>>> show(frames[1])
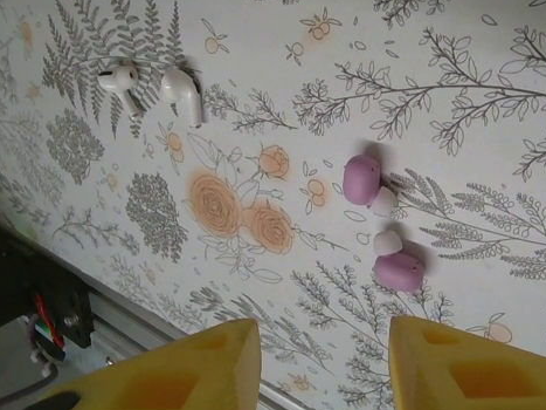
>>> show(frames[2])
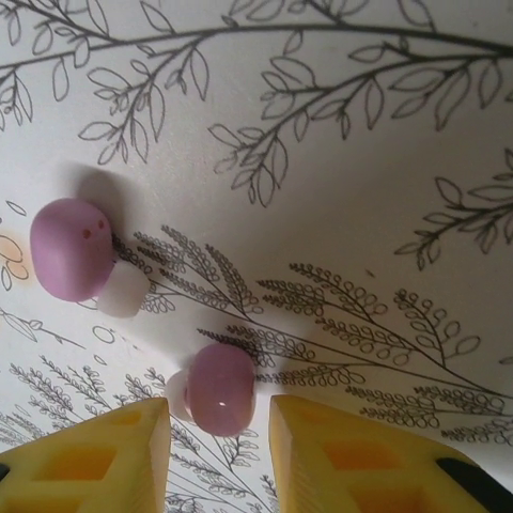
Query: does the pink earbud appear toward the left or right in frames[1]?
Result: right
